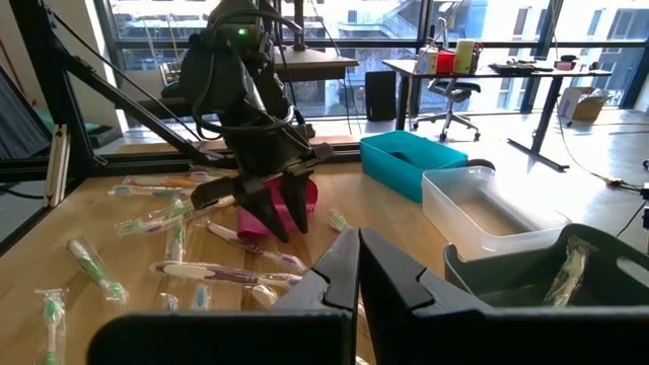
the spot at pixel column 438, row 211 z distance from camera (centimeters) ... 49.0
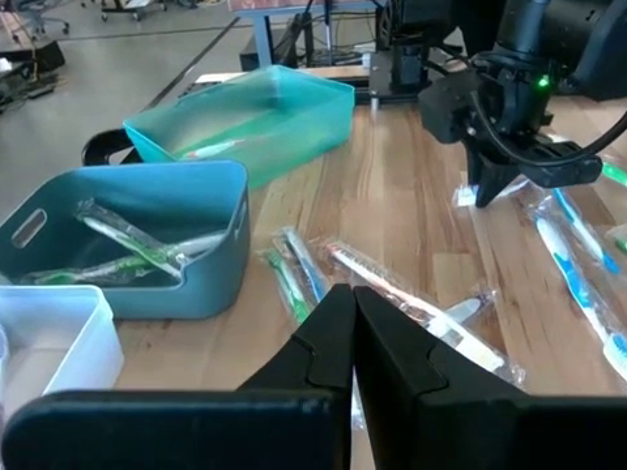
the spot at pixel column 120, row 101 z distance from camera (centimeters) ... 331.8
